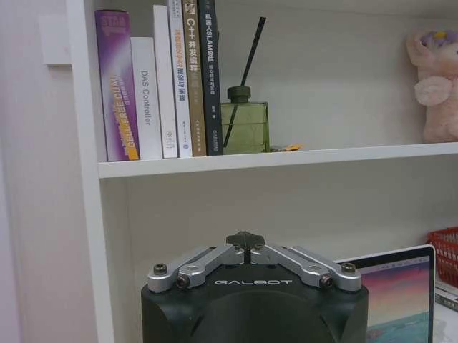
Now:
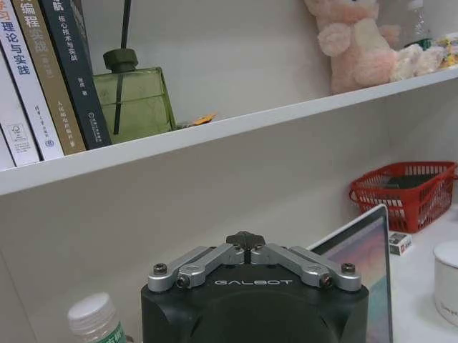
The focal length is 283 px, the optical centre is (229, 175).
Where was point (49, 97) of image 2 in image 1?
[192, 116]
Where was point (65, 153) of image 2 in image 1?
[193, 155]
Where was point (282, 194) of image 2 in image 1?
[351, 225]
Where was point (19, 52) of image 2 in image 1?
[182, 86]
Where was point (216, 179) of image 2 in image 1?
[292, 198]
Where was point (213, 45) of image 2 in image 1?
[312, 85]
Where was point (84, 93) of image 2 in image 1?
[214, 116]
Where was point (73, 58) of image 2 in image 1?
[212, 92]
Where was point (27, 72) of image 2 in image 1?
[183, 99]
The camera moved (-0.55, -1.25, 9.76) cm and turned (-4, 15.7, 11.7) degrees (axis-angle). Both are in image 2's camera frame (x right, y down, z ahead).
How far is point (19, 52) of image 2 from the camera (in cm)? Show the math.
Same point in image 1: (182, 86)
Lens distortion: small
With the camera's turn undone = (182, 86) rotated by (4, -15.7, -11.7) degrees = (72, 75)
Shift in x = 72 - 19 = 53 px
Pixels from centre = 72 - 229 = -157 px
Depth = (focal length * move right - pixels from centre * move ahead) / shift = (283 * (-0.55) - (-157) * 9.76) / 53 = (-155.65 - (-1532.32)) / 53 = 1376.67 / 53 = 26.0 cm
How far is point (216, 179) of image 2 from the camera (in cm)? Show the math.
Same point in image 1: (292, 198)
Lens distortion: small
With the camera's turn undone = (292, 198) rotated by (4, -15.7, -11.7) degrees = (215, 173)
Shift in y = 173 - 179 = -6 px, too small to triangulate
Depth by eye ~ 56.5 cm
